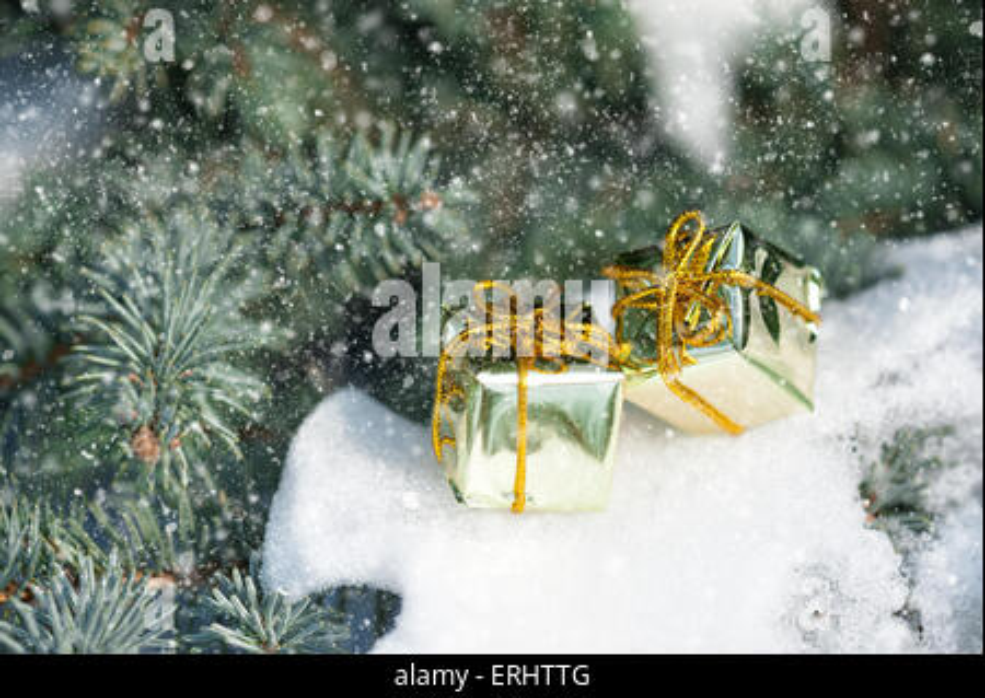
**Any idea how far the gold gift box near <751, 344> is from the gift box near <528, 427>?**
3.6cm.

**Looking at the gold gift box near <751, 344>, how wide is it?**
3.2cm.

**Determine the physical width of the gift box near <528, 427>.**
2.8cm.

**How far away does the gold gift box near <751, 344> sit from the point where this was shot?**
20.3cm.

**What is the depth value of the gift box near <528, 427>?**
20.2cm.

